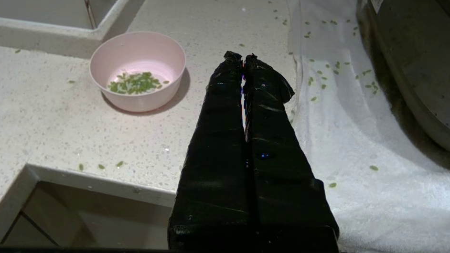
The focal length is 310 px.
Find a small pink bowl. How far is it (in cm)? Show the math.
Pixel: (138, 51)
Edges: (90, 71), (183, 71)
Apparent size = 183 - 90 = 93 px
Physical size ≈ 11.9 cm
Depth = focal length × physical size / apparent size = 310 × 11.9 / 93 = 39.7 cm
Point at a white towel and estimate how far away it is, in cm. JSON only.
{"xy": [422, 203], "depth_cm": 32.0}
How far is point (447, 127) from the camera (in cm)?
31.8
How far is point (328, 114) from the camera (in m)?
0.397
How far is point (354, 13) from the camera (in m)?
0.550
